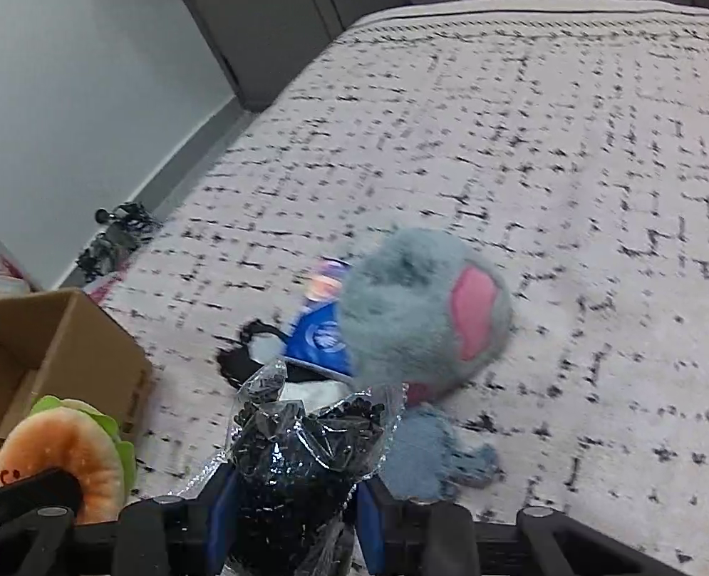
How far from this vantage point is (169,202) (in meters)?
1.511

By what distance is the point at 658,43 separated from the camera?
44.8cm

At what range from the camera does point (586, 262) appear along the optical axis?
0.293 m

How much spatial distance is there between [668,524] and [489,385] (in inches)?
4.67

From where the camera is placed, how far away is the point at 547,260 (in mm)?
314

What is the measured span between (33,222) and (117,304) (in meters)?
1.015

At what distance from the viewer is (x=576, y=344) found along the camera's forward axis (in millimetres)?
259

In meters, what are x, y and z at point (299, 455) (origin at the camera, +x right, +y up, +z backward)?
(-0.014, -0.043, -0.131)

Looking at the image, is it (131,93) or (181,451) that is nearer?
(181,451)

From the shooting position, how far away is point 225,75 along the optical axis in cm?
167.6

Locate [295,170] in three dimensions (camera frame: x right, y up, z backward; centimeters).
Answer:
(-5.3, 11.0, -48.4)

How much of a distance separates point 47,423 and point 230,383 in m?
0.165

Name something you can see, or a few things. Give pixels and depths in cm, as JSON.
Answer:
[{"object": "small blue-grey cloth", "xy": [432, 457], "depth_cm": 24.2}, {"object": "pink ear", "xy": [474, 314], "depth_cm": 26.1}]

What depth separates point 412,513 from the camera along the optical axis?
0.311 feet

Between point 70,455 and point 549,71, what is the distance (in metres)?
0.507

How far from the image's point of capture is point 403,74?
543mm

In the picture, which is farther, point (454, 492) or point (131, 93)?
point (131, 93)

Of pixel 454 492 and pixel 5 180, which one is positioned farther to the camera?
pixel 5 180
